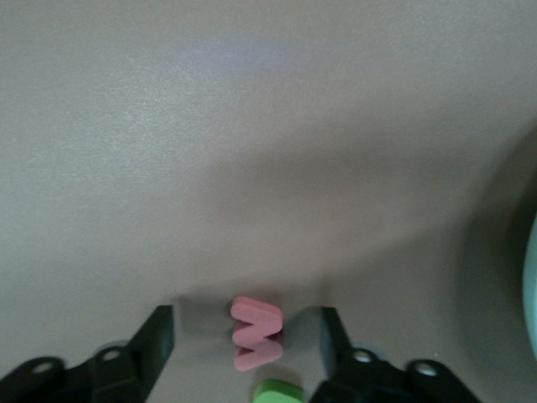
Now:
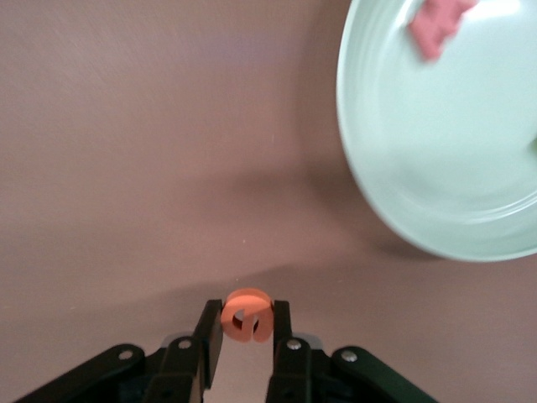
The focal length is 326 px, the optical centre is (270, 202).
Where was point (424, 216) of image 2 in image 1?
out of view
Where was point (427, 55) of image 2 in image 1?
out of view
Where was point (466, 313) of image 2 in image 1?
out of view
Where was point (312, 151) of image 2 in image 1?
[488, 362]
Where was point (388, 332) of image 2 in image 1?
out of view
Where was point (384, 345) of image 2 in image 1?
out of view
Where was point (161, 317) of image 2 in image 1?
out of view
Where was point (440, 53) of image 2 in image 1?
out of view
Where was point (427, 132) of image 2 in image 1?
out of view
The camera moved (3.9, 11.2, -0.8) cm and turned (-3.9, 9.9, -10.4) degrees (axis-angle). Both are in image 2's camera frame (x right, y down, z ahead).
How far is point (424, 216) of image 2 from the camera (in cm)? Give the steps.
In image 1: out of view, so can't triangulate
Depth ~ 19.1 cm
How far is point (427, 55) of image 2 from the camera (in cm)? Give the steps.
In image 1: out of view, so can't triangulate
Depth ~ 17.2 cm
